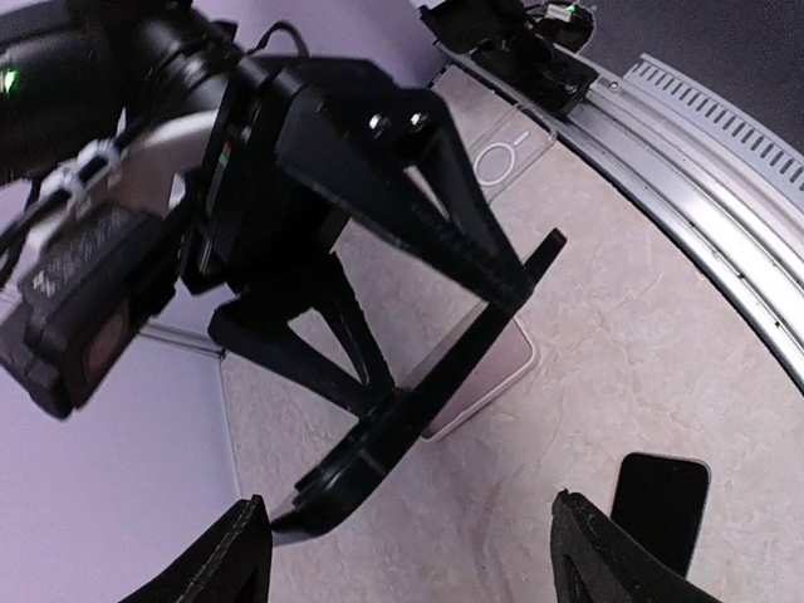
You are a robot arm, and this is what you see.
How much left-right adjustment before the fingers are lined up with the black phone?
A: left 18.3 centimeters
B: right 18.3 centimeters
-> B: right 18.3 centimeters
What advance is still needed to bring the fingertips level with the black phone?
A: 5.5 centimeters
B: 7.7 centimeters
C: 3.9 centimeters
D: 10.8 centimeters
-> D: 10.8 centimeters
